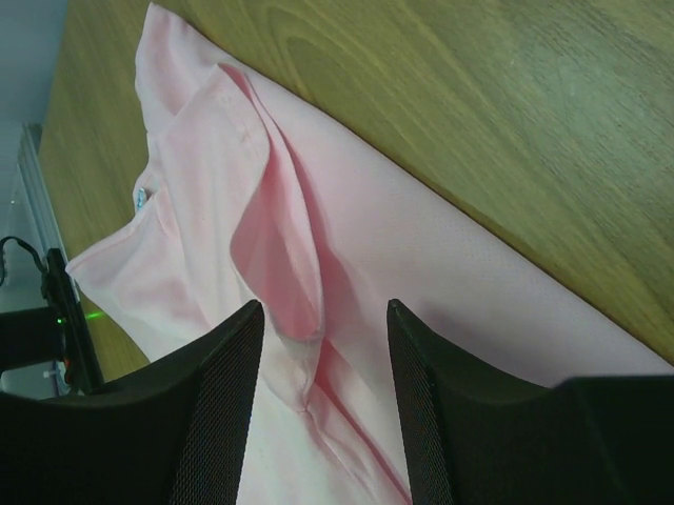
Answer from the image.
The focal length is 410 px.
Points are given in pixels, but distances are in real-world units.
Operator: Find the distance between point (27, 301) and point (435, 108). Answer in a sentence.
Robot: Measured point to point, point (27, 301) and point (435, 108) are 67.6 centimeters apart.
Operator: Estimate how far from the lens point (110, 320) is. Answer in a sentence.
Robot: The distance from the camera to point (110, 320) is 39.3 centimeters.
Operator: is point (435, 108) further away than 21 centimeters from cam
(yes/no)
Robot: no
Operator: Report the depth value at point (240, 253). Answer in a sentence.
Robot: The depth at point (240, 253) is 17.6 centimeters.
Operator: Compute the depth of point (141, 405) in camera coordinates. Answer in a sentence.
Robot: In this image, the depth of point (141, 405) is roughly 6.1 centimeters.
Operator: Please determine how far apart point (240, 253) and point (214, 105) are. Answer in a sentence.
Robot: The Euclidean distance from point (240, 253) to point (214, 105) measures 8.6 centimeters.
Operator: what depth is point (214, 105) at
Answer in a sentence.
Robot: The distance between the camera and point (214, 105) comes out to 21.1 centimeters.
